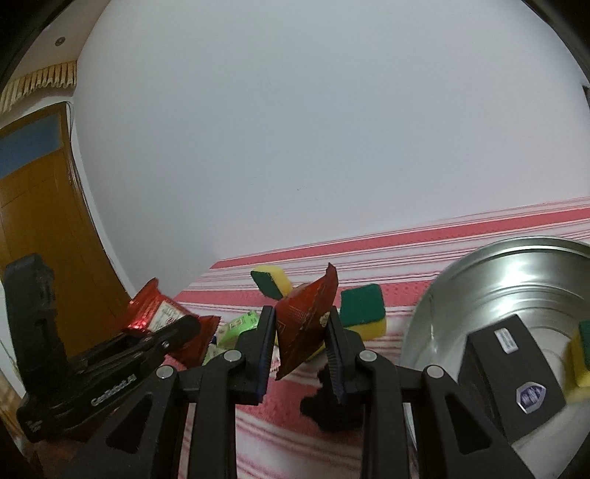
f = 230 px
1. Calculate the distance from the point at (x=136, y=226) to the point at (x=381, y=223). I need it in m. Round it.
It comes to 1.06 m.
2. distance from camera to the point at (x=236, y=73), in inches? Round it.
About 16 in.
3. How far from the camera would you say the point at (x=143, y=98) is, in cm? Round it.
Around 54 cm.
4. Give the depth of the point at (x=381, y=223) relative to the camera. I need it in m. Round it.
I'd estimate 0.48 m.
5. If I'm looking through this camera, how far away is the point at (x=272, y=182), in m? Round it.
0.54 m.
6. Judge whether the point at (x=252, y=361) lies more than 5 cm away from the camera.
Yes.
